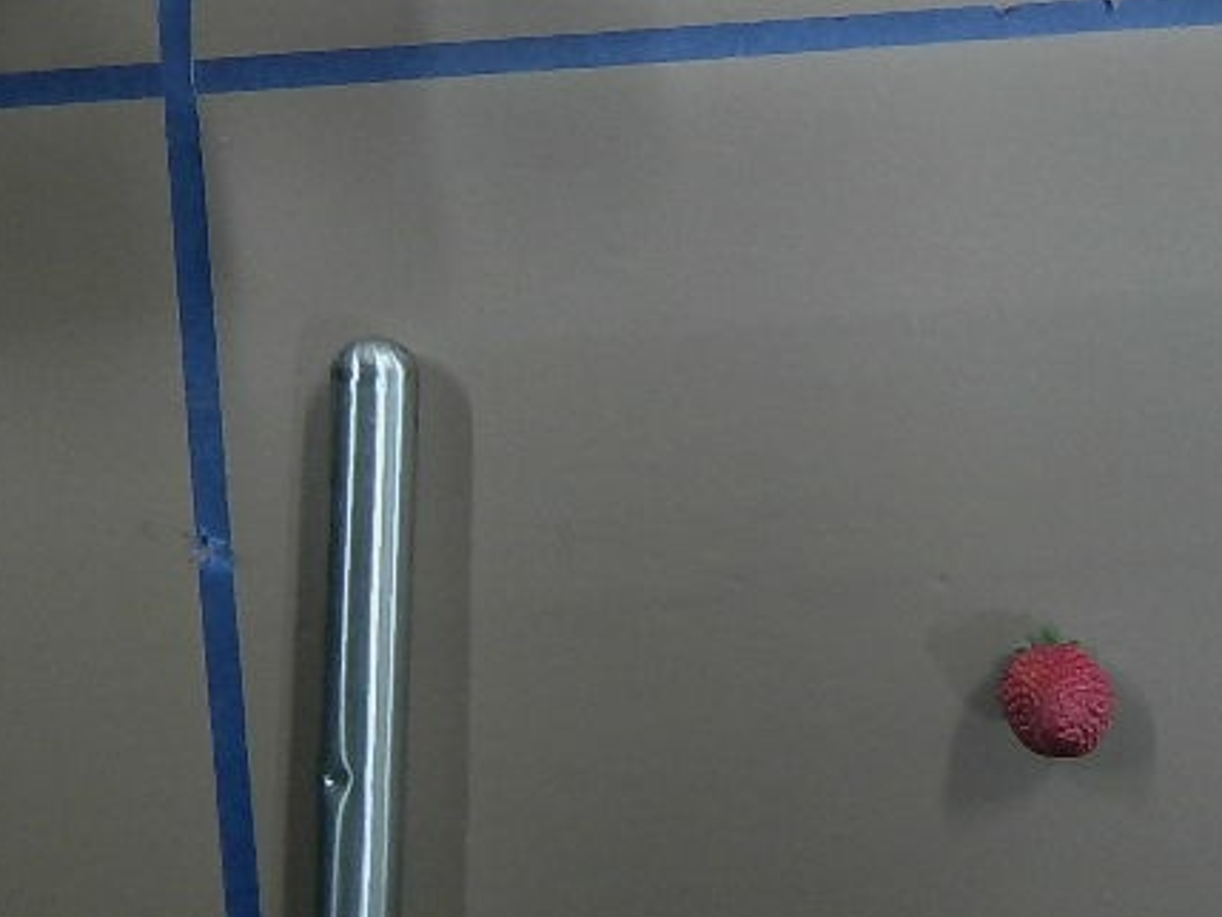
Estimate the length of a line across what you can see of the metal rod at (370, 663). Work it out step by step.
Actual size ≈ 2.0 cm
Endpoints: (329, 662), (406, 665)
Size in the image = sqrt((406 - 329)^2 + (665 - 662)^2) = 77 px
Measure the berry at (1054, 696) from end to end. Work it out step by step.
Actual size ≈ 3.1 cm
Endpoints: (1014, 657), (1099, 741)
Size in the image = sqrt((1099 - 1014)^2 + (741 - 657)^2) = 120 px
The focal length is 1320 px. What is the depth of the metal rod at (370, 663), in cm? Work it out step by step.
Depth = focal length * actual size / size in the image = 1320 * 2.0 / 77 = 34.3 cm
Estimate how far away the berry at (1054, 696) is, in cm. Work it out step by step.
Depth = focal length * actual size / size in the image = 1320 * 3.1 / 120 = 34.1 cm
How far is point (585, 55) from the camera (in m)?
0.38
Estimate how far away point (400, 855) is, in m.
0.37
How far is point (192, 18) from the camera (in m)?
0.37
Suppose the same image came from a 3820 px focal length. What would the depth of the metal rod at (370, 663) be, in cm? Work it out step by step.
Depth = focal length * actual size / size in the image = 3820 * 2.0 / 77 = 99.2 cm
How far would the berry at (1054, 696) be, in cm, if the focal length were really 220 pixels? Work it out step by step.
Depth = focal length * actual size / size in the image = 220 * 3.1 / 120 = 5.7 cm
